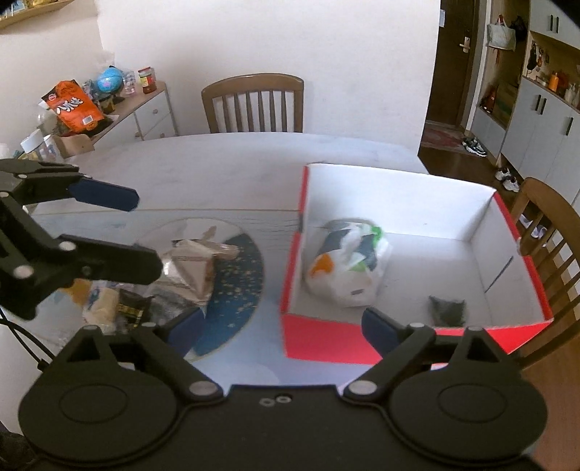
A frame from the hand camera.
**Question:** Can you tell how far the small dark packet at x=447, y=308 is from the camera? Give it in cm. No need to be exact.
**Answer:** 27

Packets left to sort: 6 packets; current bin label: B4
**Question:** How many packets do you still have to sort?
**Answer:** 6 packets

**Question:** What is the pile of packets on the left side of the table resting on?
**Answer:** The pile is resting on a dark, round, patterned mat.

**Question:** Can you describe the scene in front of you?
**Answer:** A pale table holds a large red and white open box with a couple of items inside, and a pile of packets on a dark round mat to its left. Wooden chairs stand around the table, with white cabinets and a dark door in the background. Black gripper parts show at the left and bottom of the view.

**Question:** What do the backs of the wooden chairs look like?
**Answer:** They have vertical wooden slats with gaps between them.

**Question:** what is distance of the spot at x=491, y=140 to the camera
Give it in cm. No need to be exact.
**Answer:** 174

